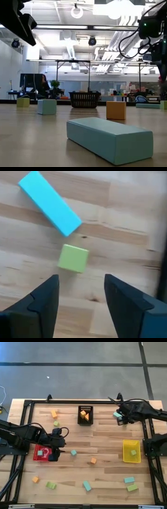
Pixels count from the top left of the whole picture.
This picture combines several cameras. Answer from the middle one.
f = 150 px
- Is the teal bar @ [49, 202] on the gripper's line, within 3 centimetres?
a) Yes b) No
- b)
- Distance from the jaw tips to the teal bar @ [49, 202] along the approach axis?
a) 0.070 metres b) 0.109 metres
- b)
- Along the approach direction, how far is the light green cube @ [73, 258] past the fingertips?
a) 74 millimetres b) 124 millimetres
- a)
